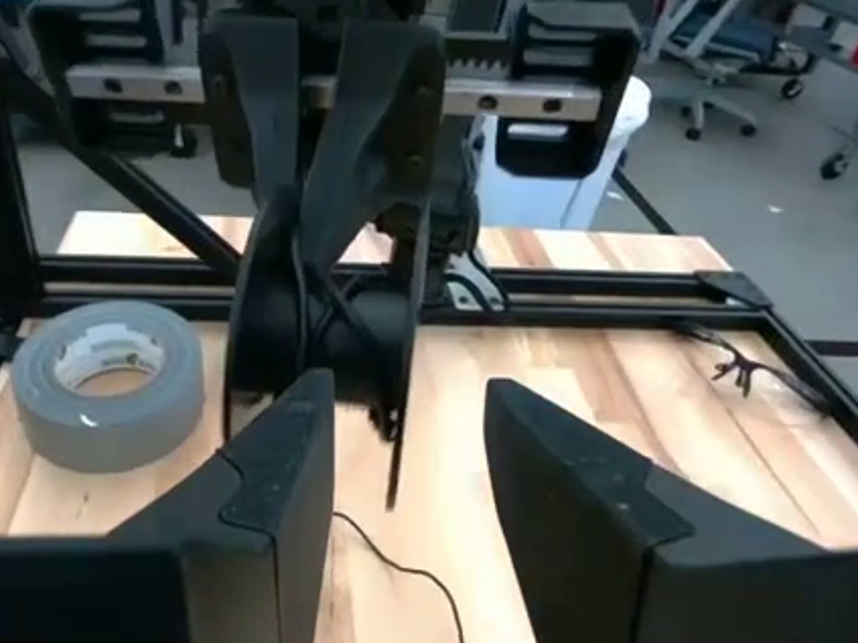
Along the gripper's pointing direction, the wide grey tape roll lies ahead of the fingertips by 28.2 centimeters.
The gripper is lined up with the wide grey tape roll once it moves 18.5 centimeters left and 19.1 centimeters down.
